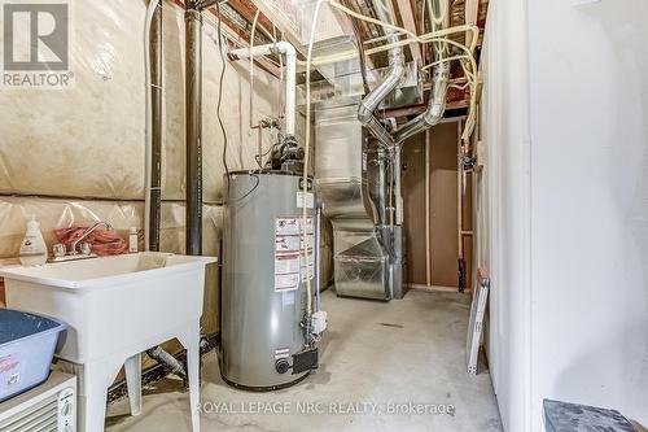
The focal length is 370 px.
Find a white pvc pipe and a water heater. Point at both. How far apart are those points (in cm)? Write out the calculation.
White pvc pipe: at (289, 74), depth ~ 249.2 cm
Water heater: at (266, 279), depth ~ 200.2 cm
Gap across the image ~ 130.0 cm
Depth gap = 249.2 - 200.2 = 49.0 cm
Distance = sqrt(gap across the image**2 + depth gap**2) = sqrt(130.0**2 + 49.0**2) = 138.9 cm
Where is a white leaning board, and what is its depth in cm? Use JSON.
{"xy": [476, 326], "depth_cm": 223.4}
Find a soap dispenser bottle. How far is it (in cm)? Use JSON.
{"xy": [33, 245], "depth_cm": 152.8}
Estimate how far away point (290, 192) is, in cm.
205.4
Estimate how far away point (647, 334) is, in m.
1.217
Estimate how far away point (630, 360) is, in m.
1.225
